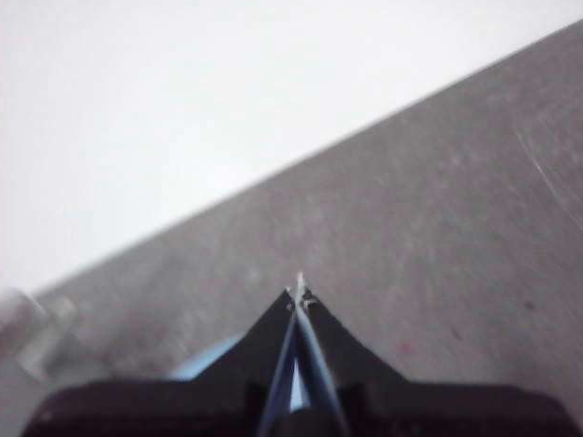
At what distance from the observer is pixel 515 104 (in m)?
0.549

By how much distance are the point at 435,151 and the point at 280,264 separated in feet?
0.820

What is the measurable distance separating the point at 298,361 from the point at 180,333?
0.410 m

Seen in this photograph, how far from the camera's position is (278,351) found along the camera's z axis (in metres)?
0.089

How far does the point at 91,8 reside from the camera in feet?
2.324

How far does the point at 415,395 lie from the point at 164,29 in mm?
779

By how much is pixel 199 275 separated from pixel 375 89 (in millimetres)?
438

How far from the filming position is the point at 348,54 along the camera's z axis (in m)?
0.721

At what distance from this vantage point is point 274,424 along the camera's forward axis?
0.076 meters

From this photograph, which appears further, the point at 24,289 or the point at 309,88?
the point at 24,289

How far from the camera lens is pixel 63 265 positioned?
36.87 inches

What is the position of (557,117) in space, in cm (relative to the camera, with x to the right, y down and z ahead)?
(29.5, -11.2, 47.0)

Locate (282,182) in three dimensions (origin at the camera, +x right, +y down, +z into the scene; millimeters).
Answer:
(-17, -64, 753)

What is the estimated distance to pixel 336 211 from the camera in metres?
0.549

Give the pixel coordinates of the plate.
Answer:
(206, 365)

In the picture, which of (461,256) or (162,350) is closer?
(461,256)

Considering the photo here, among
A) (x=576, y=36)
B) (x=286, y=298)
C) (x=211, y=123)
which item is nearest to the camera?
(x=286, y=298)

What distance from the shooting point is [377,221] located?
47.8cm
